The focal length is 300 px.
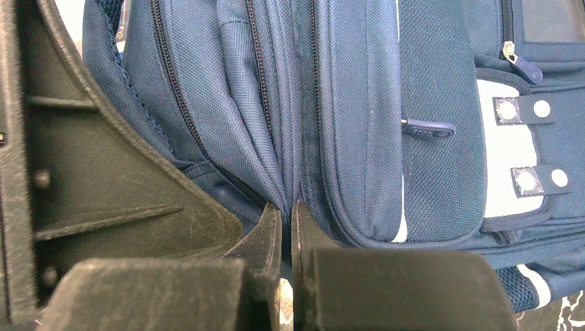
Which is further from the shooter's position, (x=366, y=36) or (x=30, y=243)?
(x=366, y=36)

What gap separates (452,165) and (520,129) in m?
0.088

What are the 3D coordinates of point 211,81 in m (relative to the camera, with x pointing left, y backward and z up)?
(0.035, -0.129, 0.038)

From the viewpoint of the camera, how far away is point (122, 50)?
5.78 inches

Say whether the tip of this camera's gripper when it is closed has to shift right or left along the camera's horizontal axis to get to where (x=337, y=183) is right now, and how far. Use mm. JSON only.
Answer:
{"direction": "right", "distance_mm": 28}

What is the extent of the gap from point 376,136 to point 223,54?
3.22 inches

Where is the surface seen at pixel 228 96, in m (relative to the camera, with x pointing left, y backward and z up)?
(0.028, -0.130, 0.032)

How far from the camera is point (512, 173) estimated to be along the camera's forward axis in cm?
20.7

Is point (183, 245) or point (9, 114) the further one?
point (183, 245)

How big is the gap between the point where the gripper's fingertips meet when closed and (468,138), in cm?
12.8

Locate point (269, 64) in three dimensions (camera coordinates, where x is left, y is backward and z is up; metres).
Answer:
(0.010, -0.131, 0.046)

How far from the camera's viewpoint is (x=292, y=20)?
0.448ft

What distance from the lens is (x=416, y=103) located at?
174mm

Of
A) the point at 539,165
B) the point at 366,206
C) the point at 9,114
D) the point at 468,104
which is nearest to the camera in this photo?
the point at 9,114

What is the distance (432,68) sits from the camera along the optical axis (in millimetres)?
181

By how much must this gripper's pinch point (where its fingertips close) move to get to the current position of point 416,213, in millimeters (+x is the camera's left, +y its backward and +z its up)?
(-76, -15, -7)

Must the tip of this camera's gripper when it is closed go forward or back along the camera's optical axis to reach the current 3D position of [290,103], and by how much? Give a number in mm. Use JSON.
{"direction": "back", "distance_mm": 19}

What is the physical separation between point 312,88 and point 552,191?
0.196 m

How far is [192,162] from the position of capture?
152 mm

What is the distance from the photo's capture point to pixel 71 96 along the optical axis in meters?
0.096

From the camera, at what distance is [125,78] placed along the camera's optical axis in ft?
0.474

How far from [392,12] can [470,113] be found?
87mm

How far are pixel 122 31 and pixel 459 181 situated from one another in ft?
0.658

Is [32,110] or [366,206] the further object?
[366,206]

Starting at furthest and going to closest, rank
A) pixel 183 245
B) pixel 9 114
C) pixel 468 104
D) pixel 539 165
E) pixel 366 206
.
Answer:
pixel 539 165, pixel 468 104, pixel 366 206, pixel 183 245, pixel 9 114

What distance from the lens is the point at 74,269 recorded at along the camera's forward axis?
0.033 metres

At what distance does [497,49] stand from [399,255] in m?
0.258
